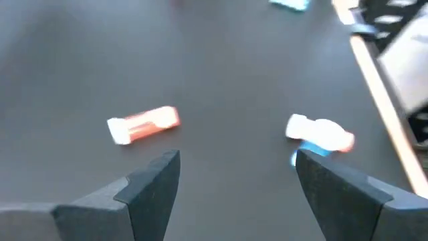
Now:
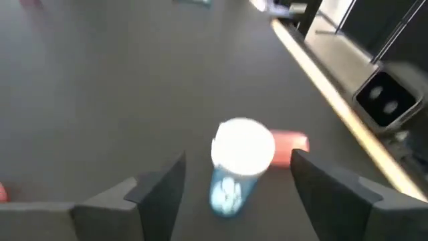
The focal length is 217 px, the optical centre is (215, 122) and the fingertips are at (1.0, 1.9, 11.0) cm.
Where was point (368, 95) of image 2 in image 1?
[416, 115]
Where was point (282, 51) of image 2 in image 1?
[353, 65]
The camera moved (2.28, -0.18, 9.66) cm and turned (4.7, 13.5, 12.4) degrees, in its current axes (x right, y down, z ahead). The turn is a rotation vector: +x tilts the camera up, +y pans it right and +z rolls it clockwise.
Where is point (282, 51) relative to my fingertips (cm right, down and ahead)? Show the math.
Same point in image 1: (353, 65)
Lens distortion: small
Corrected for the turn = (353, 65) rotated by (-4.7, -13.5, -12.4) degrees = (277, 69)
Shift in y = 69 - 51 = 18 px
Pixels from centre = 69 - 122 = -53 px
Depth = (focal length × move down - pixels from centre × move ahead) / shift = (217 × (-0.18) - (-53) × 9.66) / 18 = (-39.06 - (-511.98)) / 18 = 472.92 / 18 = 26.3 cm
Right of the camera = (x - centre x) × depth / focal length = (282 - 215) × 26.3 / 217 = 8.1 cm
Down from the camera = (y - centre y) × depth / focal length = (51 - 122) × 26.3 / 217 = -8.6 cm
Offset = (right, down, depth) - fingertips = (8.1, -8.6, 26.3) - (1.0, 1.9, 11.0) = (7.1, -10.5, 15.3) cm
If I closed now, would that point be between the fingertips? no
